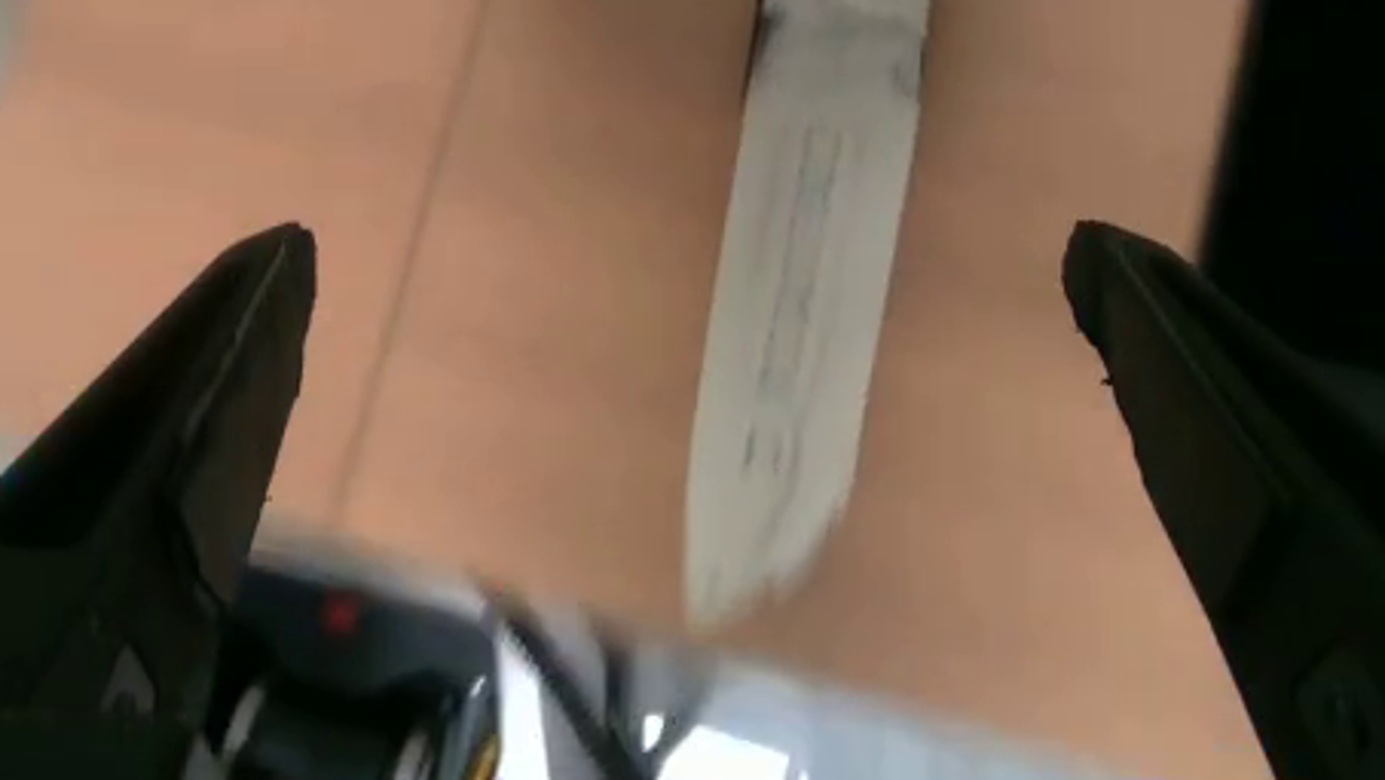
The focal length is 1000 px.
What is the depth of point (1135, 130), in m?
0.257
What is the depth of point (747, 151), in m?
0.230
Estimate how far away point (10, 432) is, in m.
0.296
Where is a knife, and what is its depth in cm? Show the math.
Pixel: (827, 249)
Endpoints: (739, 160), (905, 187)
Size in pixels = √((905 - 739)² + (187 - 160)²) = 168 px
Actual size ≈ 3.8 cm
Depth = focal length · actual size / size in pixels = 1000 · 3.8 / 168 = 22.6 cm
